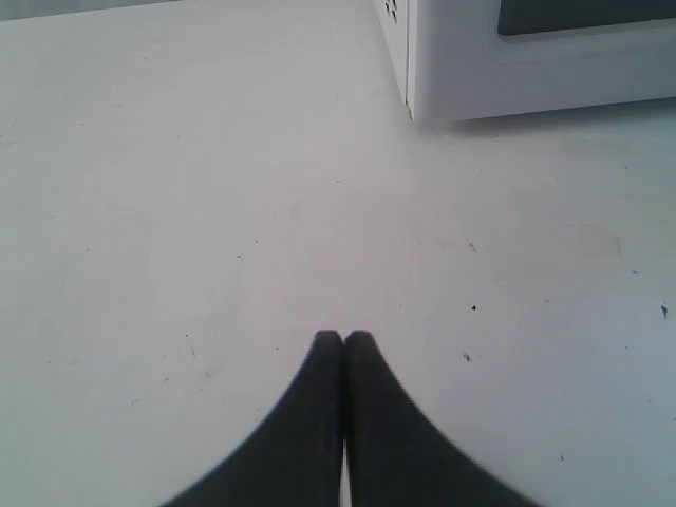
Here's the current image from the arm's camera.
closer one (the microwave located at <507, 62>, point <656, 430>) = Point <656, 430>
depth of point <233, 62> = 0.548 m
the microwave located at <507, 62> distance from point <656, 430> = 0.268 m
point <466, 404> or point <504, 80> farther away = Point <504, 80>
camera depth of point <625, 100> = 0.424 m
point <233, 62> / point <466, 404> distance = 0.428 m
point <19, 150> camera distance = 0.455 m
